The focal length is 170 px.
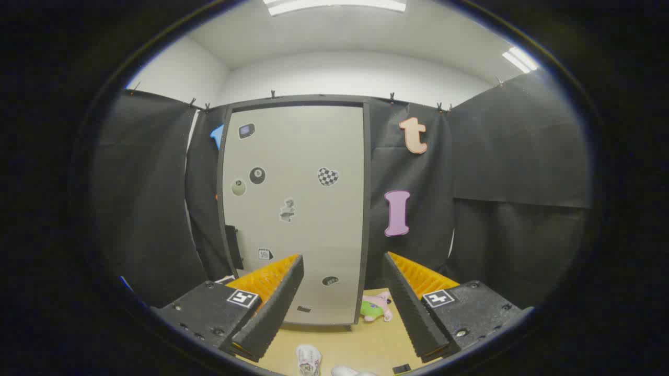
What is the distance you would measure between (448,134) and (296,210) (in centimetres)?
115.0

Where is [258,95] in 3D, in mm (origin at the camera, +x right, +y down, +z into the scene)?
(-568, -758, 896)

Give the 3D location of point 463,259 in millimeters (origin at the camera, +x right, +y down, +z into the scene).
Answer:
(836, 535, 796)

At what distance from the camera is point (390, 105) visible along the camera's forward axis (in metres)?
0.950

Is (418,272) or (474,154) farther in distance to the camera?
(474,154)

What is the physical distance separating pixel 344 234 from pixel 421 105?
1.140 m

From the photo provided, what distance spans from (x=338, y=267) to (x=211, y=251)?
105.8 cm

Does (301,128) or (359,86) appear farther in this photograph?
(359,86)

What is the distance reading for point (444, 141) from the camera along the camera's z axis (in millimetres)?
957

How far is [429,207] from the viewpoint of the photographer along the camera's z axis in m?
0.970

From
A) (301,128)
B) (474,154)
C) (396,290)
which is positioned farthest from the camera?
(474,154)

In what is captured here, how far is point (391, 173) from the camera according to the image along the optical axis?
3.123 ft

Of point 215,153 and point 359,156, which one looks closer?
point 359,156

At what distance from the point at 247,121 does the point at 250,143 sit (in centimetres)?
7.5

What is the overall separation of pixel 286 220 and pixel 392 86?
1.217 meters

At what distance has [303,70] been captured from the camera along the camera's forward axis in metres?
0.923

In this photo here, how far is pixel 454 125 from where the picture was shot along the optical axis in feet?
2.861

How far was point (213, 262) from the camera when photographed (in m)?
0.854

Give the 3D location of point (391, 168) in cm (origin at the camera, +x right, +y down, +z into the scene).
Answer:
(30.6, -14.4, 94.8)

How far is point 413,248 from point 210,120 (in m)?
1.763

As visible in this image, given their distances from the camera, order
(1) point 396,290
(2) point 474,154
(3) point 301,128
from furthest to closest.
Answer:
1. (2) point 474,154
2. (3) point 301,128
3. (1) point 396,290

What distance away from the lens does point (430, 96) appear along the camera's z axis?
0.956m

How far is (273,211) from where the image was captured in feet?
1.237
